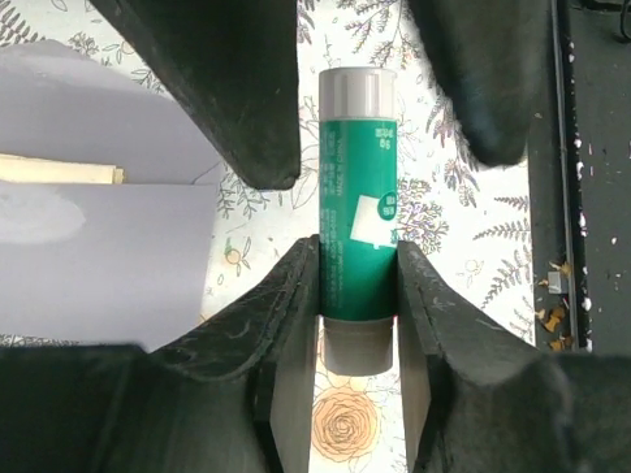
I'm about to grab the green glue stick. How wide is it?
a. 1.8 cm
b. 3.1 cm
Answer:
a. 1.8 cm
What's the biggest dimension of the green glue stick?
a. 7.3 cm
b. 2.2 cm
c. 4.0 cm
d. 13.0 cm
Answer:
a. 7.3 cm
What distance is the green glue stick from the camera at?
a. 6.4 cm
b. 13.0 cm
Answer:
b. 13.0 cm
